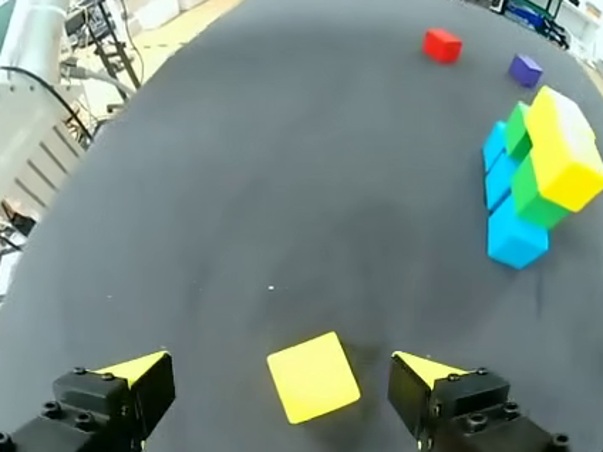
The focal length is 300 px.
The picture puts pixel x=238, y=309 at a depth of 15.1 centimeters.
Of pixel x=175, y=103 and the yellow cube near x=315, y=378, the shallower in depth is the yellow cube near x=315, y=378.
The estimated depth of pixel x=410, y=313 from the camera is 14.7 centimeters.
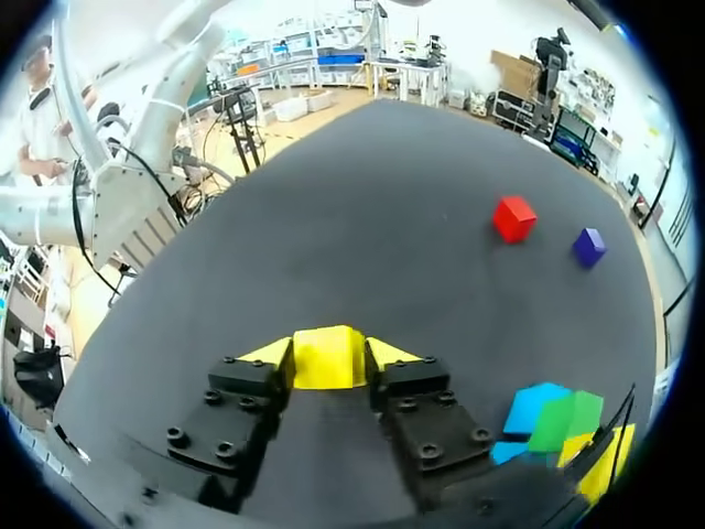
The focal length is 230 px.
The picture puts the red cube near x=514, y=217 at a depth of 15.4 centimeters.
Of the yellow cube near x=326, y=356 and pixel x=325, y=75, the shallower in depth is the yellow cube near x=326, y=356.
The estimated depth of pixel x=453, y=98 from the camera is 275.4 centimeters.
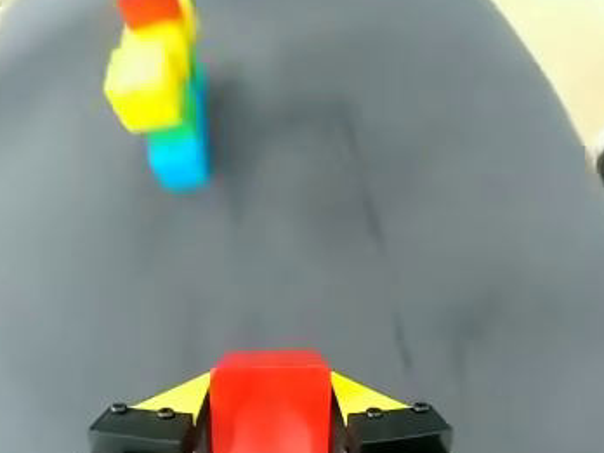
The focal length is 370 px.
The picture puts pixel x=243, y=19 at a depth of 30.2 centimeters.
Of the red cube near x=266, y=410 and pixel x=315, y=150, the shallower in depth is the red cube near x=266, y=410.
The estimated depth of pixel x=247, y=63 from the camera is 27.7 centimeters.
